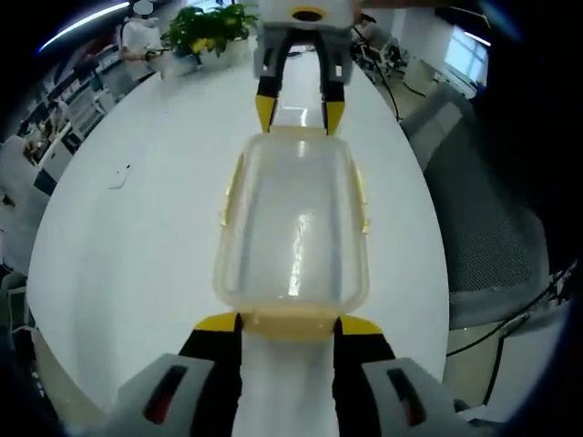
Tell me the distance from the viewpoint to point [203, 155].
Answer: Its depth is about 290 mm.
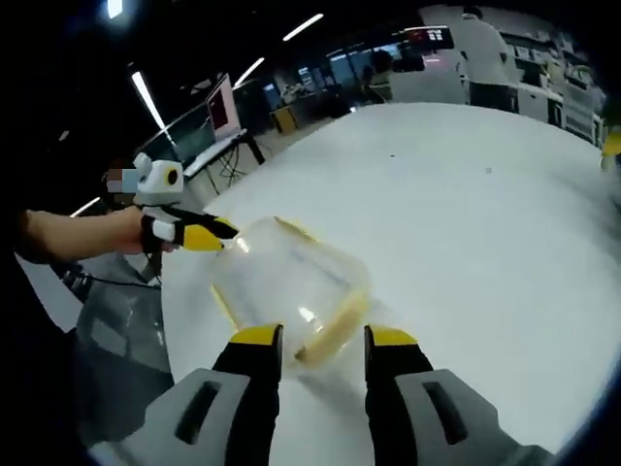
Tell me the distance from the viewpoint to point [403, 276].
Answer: Its depth is about 207 mm.
